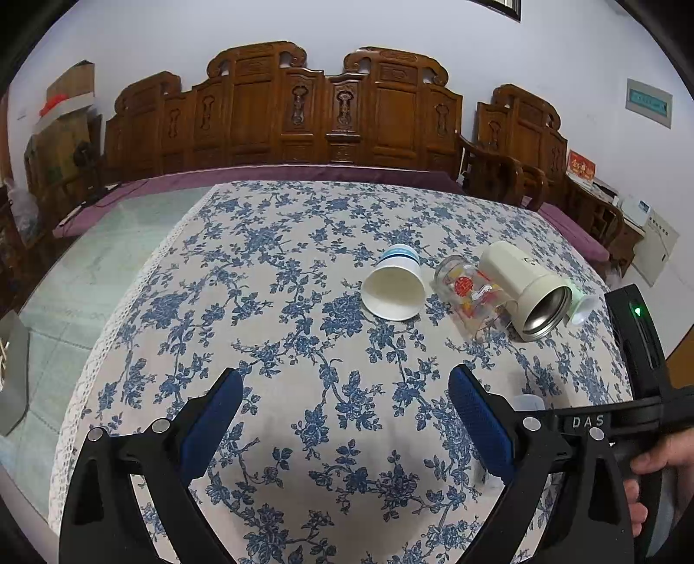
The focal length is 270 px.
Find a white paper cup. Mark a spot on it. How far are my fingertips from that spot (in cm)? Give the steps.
Where the fingertips would meet: pixel (346, 364), depth ~ 13.1 cm
White paper cup: pixel (394, 294), depth ~ 29.4 cm
Ahead = object depth - fingertip depth = 29.4 - 13.1 = 16.3 cm
Right of the fingertips ~ 5.3 cm
Down from the fingertips ~ -3.5 cm
Total distance = sqrt(ahead**2 + right**2 + down**2) = sqrt(16.3**2 + 5.3**2 + (-3.5)**2) = 17.5 cm
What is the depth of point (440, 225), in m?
0.506
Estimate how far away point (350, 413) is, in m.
0.219
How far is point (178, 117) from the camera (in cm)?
98.0
